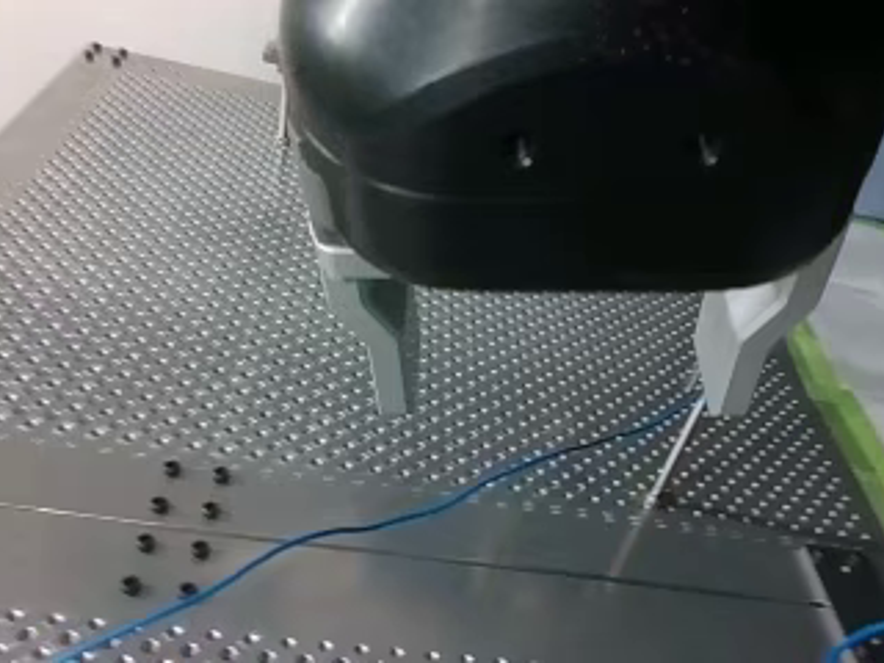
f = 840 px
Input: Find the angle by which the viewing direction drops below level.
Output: about 35°
